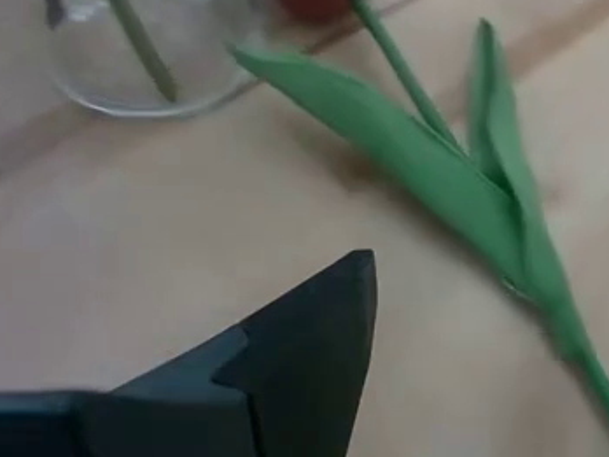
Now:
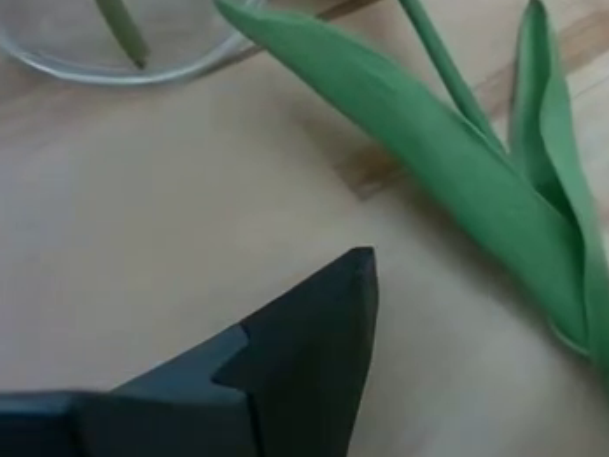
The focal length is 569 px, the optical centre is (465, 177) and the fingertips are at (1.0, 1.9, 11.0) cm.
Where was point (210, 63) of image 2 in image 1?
[226, 95]
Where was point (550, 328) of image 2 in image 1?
[500, 280]
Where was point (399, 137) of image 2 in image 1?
[378, 146]
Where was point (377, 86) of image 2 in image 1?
[357, 107]
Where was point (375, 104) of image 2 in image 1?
[357, 121]
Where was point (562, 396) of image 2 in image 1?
[519, 341]
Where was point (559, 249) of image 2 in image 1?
[504, 221]
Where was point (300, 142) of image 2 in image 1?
[298, 155]
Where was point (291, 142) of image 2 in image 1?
[291, 156]
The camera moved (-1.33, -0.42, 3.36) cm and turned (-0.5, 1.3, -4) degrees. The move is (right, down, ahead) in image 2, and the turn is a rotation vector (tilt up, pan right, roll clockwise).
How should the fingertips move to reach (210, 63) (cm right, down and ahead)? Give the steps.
Match in image 1: (226, 95)
Lens distortion: small
Corrected for the turn = (226, 95) rotated by (0.5, -1.3, 4) degrees = (217, 72)
Parallax in y = 72 - 63 = 9 px, too small to triangulate
Estimated depth ≈ 14.0 cm
Right of the camera = (x - centre x) × depth / focal length = (210 - 465) × 14.0 / 569 = -6.3 cm
Down from the camera = (y - centre y) × depth / focal length = (63 - 177) × 14.0 / 569 = -2.8 cm
From the fingertips = (right, down, depth) - fingertips = (-6.3, -2.8, 14.0) - (1.0, 1.9, 11.0) = (-7.3, -4.7, 3.0) cm
Is that point where the fingertips would close? no
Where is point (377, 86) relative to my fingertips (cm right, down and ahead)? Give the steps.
Match in image 1: (357, 107)
Lens distortion: small
Corrected for the turn = (357, 107) rotated by (0.5, -1.3, 4) degrees = (349, 94)
Parallax in x = 349 - 377 = -28 px
Pixels from centre = 349 - 465 = -116 px
Depth = (focal length × move right - pixels from centre × move ahead) / parallax = (569 × (-1.33) - (-116) × 3.36) / (-28) = (-756.77 - (-389.76)) / (-28) = -367.01 / (-28) = 13.1 cm
Right of the camera = (x - centre x) × depth / focal length = (377 - 465) × 13.1 / 569 = -2.0 cm
Down from the camera = (y - centre y) × depth / focal length = (86 - 177) × 13.1 / 569 = -2.1 cm
From the fingertips = (right, down, depth) - fingertips = (-2.0, -2.1, 13.1) - (1.0, 1.9, 11.0) = (-3.0, -4.0, 2.1) cm
Is that point where the fingertips would close? no
